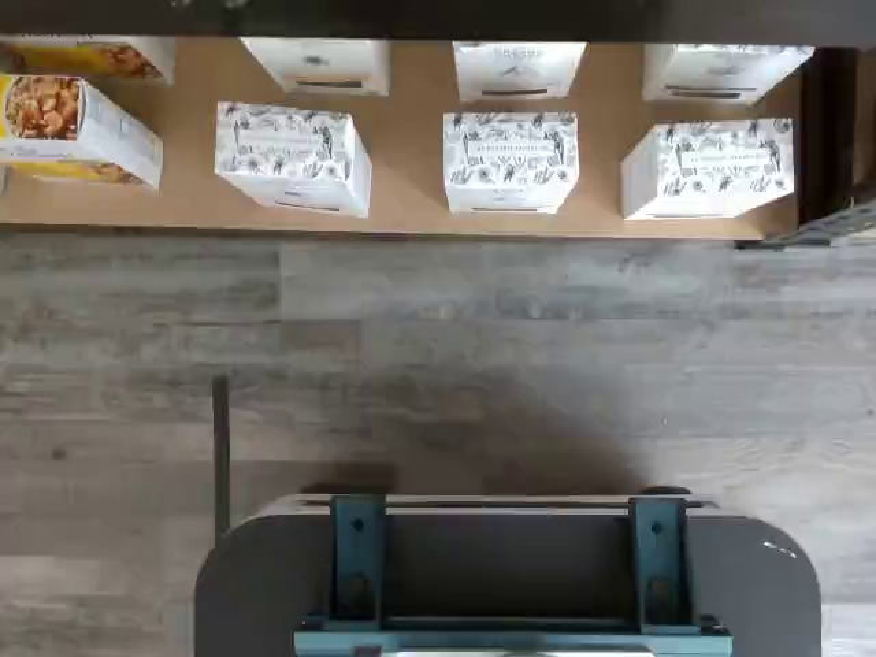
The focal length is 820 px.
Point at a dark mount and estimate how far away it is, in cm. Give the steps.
Location: (507, 575)
Edge pixels: (199, 572), (815, 572)
Apparent size = 815 - 199 = 616 px
Real size ~ 49.5 cm
Distance from the camera = focal length * real size / apparent size = 820 * 49.5 / 616 = 65.9 cm
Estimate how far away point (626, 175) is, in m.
0.89
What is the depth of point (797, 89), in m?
0.91
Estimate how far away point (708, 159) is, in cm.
76.7
